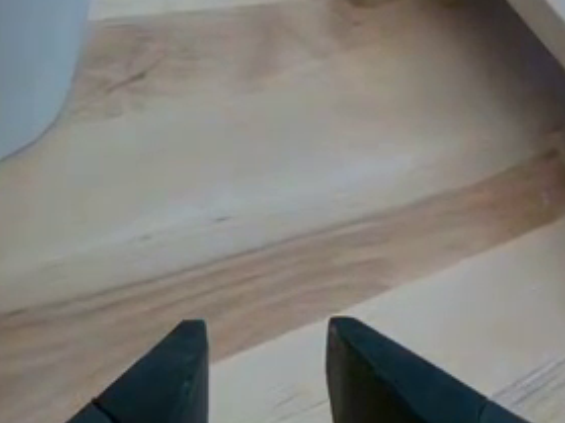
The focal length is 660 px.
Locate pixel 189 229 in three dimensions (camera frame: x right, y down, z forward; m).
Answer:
(-0.029, 0.006, 0.197)

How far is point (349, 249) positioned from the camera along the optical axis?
21.9 centimetres

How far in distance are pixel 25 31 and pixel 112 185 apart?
2.29 inches

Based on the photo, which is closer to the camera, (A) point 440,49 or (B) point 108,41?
(B) point 108,41

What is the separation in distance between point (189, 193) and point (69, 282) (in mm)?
50

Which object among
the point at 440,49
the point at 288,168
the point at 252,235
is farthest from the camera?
the point at 440,49

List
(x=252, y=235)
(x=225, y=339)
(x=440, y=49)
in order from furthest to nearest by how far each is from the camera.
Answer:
(x=440, y=49)
(x=252, y=235)
(x=225, y=339)

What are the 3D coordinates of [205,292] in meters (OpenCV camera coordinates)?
(-0.023, 0.023, 0.188)

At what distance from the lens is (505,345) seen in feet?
0.738

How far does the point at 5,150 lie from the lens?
17.9 centimetres

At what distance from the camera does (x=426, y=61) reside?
0.970ft

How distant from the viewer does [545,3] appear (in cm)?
27.0

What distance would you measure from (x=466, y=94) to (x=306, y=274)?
0.133 m

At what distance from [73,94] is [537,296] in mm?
176

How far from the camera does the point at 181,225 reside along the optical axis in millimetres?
197

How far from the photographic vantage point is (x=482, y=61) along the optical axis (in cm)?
31.3

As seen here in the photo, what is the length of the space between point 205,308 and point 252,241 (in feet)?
0.096

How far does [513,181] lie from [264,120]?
10.8cm

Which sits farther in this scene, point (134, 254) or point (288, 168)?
point (288, 168)

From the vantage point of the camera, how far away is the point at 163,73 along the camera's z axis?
0.227 m

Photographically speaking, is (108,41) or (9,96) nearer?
(9,96)

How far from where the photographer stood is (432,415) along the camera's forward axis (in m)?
0.072

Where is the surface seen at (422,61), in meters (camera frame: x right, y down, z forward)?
(0.059, -0.064, 0.294)
